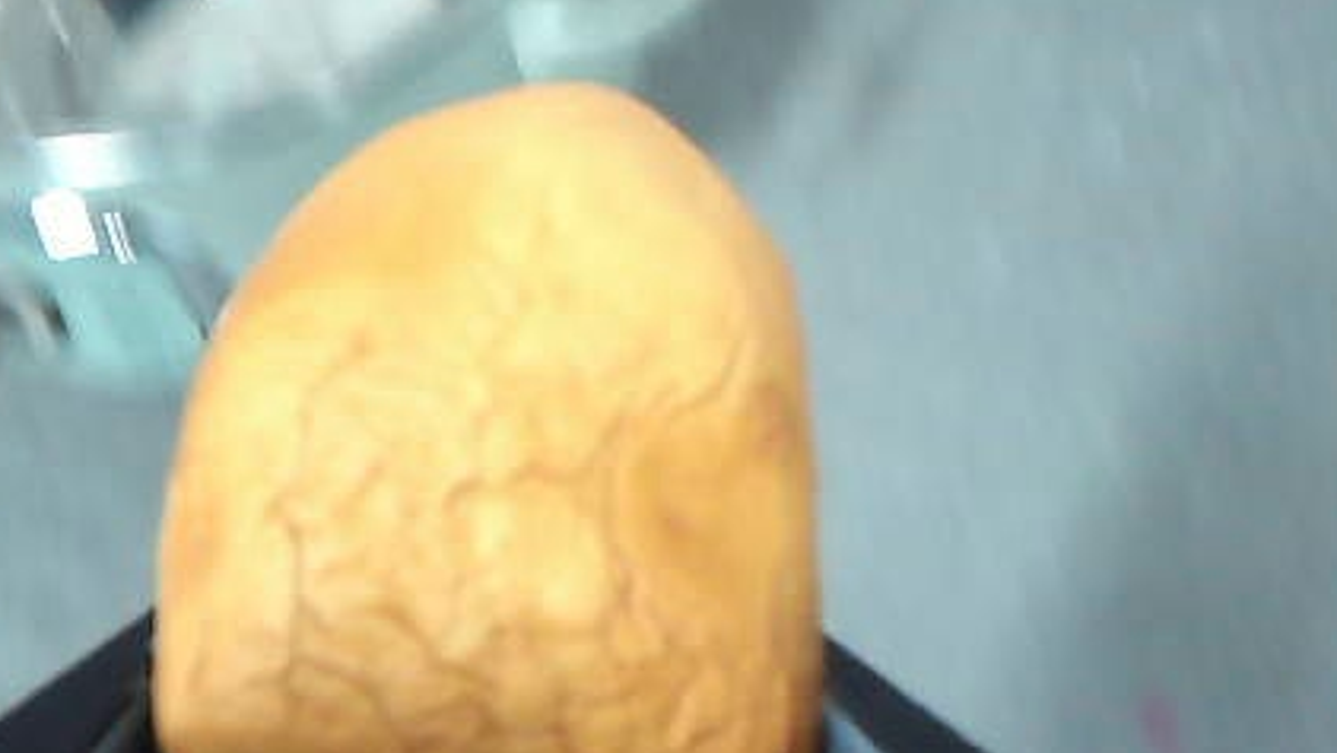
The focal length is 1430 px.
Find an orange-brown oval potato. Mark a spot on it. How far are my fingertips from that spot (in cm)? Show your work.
Where the fingertips would meet: at (490, 637), depth: about 13.4 cm
Orange-brown oval potato: at (490, 579), depth: about 8.8 cm
Ahead = object depth - fingertip depth = 8.8 - 13.4 = -4.6 cm
Right of the fingertips: about 0.0 cm
Down from the fingertips: about -1.2 cm
Distance = sqrt(ahead^2 + right^2 + down^2) = sqrt((-4.6)^2 + 0.0^2 + (-1.2)^2) = 4.8 cm
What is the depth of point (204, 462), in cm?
9.6
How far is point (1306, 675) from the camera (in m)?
0.37
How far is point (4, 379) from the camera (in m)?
0.47
